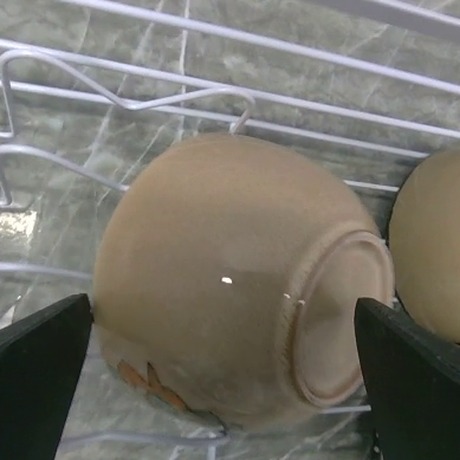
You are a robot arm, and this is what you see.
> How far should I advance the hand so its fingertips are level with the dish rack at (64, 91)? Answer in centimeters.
11.6 cm more.
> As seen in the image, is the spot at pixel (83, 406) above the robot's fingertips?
No.
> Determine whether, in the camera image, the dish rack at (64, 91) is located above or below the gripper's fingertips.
The dish rack at (64, 91) appears above the gripper's fingertips in the camera image.
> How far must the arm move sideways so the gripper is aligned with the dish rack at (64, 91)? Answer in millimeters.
77 mm to the left, more or less.
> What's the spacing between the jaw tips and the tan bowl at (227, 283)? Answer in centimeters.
About 1.8 cm straight-line.
